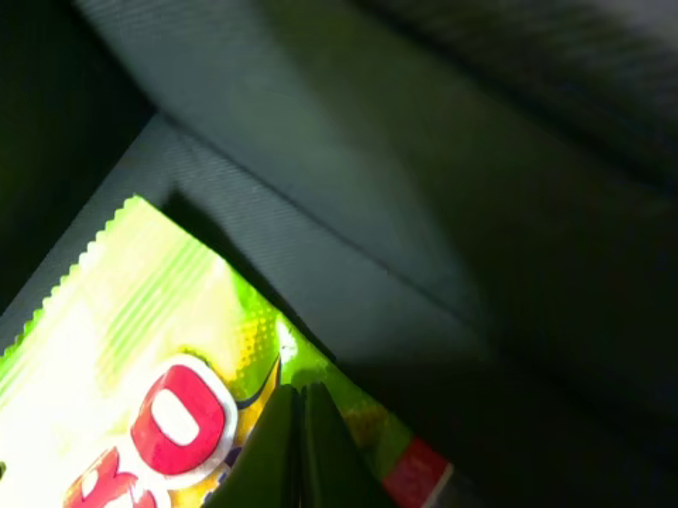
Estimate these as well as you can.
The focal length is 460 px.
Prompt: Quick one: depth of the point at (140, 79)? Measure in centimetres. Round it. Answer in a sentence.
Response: The point at (140, 79) sits 9 cm from the camera.

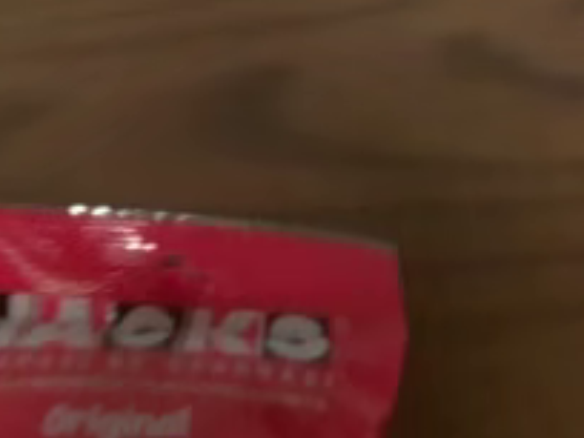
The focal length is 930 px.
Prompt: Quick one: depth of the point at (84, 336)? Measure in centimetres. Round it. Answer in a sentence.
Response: The point at (84, 336) sits 20 cm from the camera.

